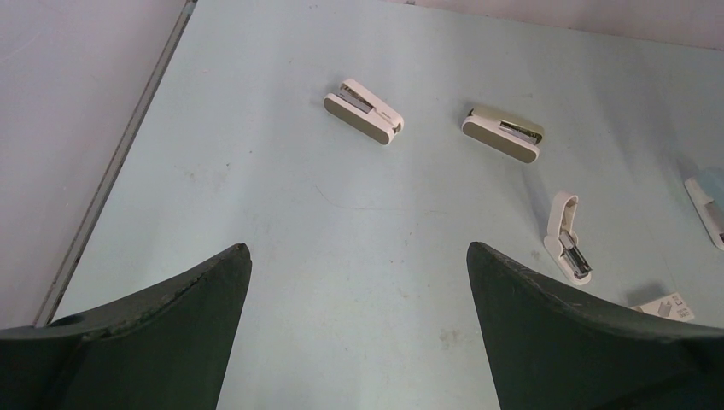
Is pixel column 706, row 98 less than 30 cm out from the lens? Answer yes or no.

No

Compute the depth of pixel column 525, row 230 in camera coordinates. Measure in centimeters. Digits only.

44.6

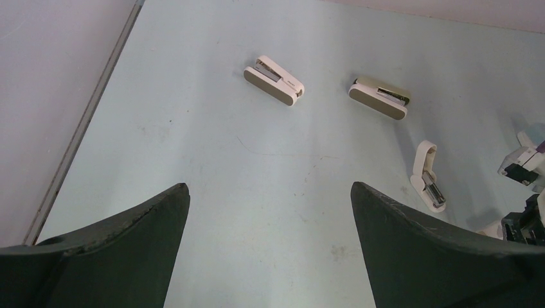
Is pixel column 218, row 176 less than 23 cm out from the lens? Answer yes or no.

No

Compute the depth of pixel column 117, row 289 in camera coordinates. Measure in centimeters. Digits only.

8.0

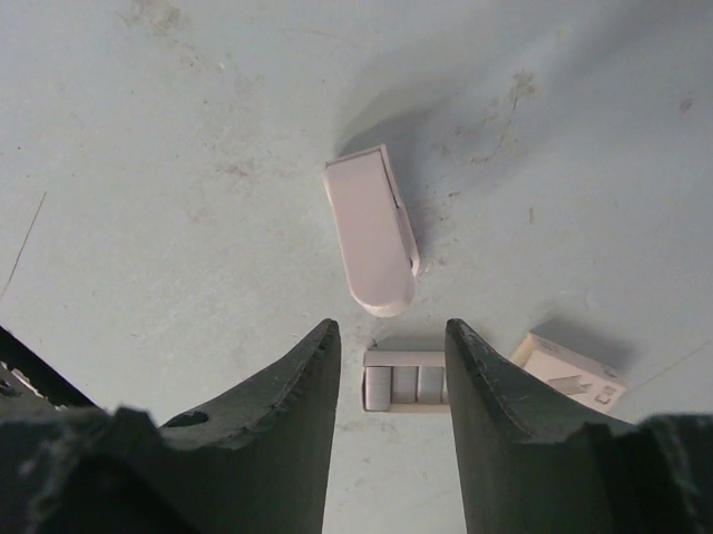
Is pixel column 582, row 456 less than 7.1 cm out from the lens? Answer yes or no.

Yes

Compute the depth of pixel column 399, row 244 in camera coordinates. Measure in centimeters. Digits only.

17.4

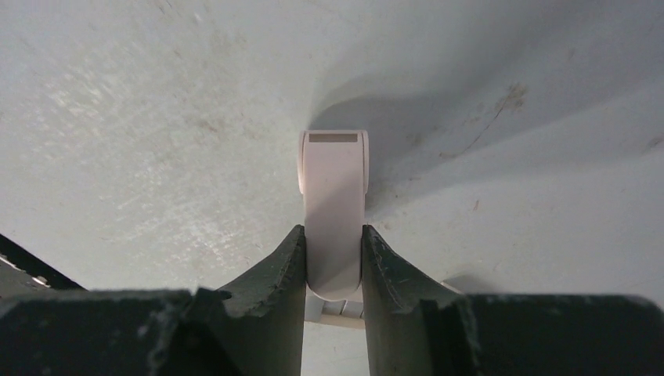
Is pixel column 522, row 151 less than 20 cm out from the lens? Answer yes or no.

Yes

Compute the depth of pixel column 635, row 139 in camera coordinates. Measure in centimeters. Digits only.

14.4

